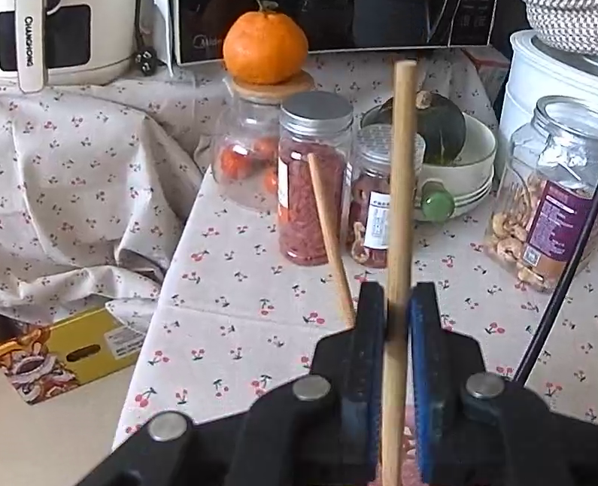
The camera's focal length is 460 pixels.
The orange @ (264, 45) is at a depth of 15.6 in.
In this image, the depth of the nut jar @ (556, 190) is roughly 13.1 in.
In camera coordinates, the woven basket @ (593, 6) has a depth of 14.0 in.
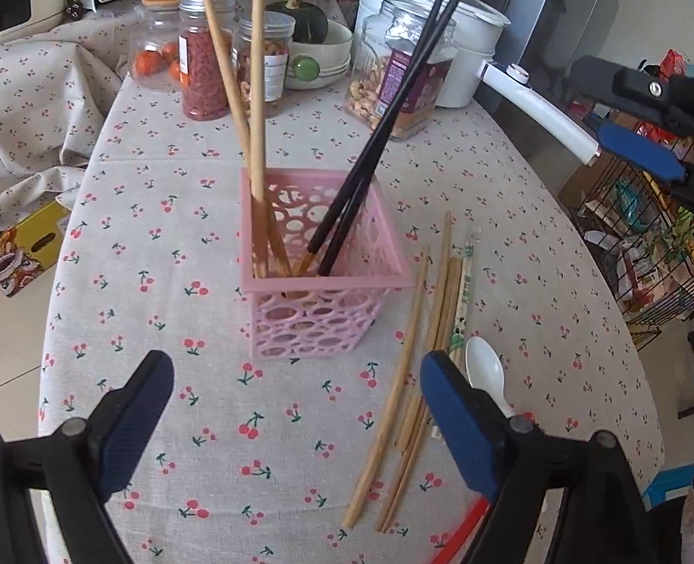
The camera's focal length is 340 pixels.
The pink basket @ (321, 298) is at a depth of 6.3 in.
In this image, the depth of the white spoon @ (486, 374) is roughly 9.8 in.
In camera coordinates, pixel (114, 514) has a depth of 5.3 in.
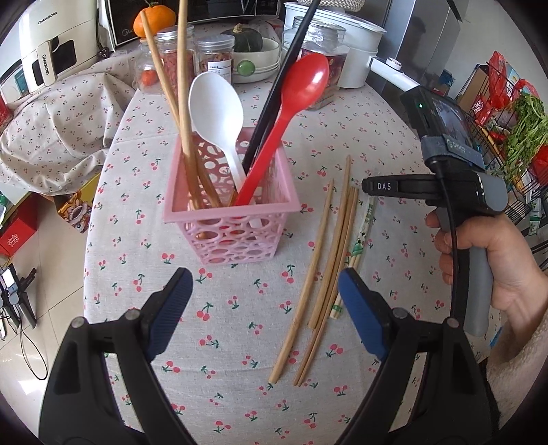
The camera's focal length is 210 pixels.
The red spoon @ (304, 82) is at a depth of 4.6 in.
In this image, the depth of the squash @ (244, 41) is roughly 11.8 in.
In camera coordinates, the white spoon @ (216, 102) has a depth of 4.9 in.
